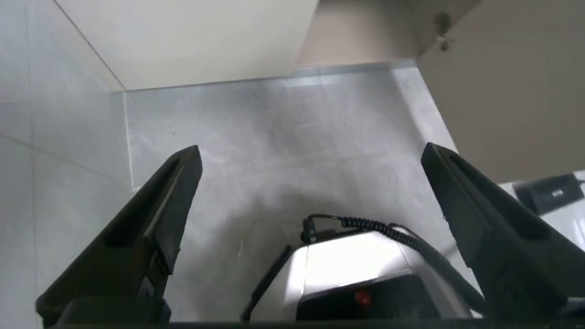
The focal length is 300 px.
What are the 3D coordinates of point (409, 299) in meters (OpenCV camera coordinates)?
(0.228, 0.252, 0.572)

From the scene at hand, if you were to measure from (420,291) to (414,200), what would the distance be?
0.350 m

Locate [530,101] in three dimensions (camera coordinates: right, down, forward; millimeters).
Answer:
(476, -134, 587)

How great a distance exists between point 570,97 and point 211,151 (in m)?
0.752

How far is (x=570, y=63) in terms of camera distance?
506 millimetres

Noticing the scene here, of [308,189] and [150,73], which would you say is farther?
[308,189]

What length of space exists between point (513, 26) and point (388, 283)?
553mm

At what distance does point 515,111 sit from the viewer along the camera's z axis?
0.619 metres

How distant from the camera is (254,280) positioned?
0.753 metres

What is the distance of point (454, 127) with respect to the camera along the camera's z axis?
30.83 inches

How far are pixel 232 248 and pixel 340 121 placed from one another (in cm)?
45.7

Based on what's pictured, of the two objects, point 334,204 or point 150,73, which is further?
point 334,204

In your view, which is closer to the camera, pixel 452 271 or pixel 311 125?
pixel 452 271

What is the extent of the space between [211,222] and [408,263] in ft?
1.526

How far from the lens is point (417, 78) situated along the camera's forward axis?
3.047 feet

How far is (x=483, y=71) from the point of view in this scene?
25.75 inches

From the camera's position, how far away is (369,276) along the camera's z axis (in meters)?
0.566

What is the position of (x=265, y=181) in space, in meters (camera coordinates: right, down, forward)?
(-0.071, 0.033, 0.790)

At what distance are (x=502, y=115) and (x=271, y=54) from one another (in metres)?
0.521

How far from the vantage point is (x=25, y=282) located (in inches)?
12.27

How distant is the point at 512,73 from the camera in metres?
0.601
